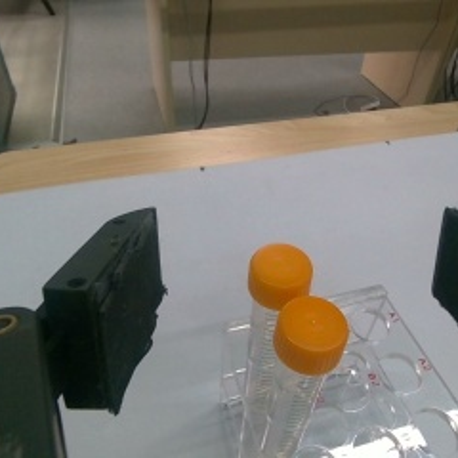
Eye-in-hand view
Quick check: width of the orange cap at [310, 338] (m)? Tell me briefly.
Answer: Measured across, the orange cap at [310, 338] comes to 0.019 m.
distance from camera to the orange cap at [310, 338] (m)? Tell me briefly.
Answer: The range from the camera to the orange cap at [310, 338] is 0.114 m.
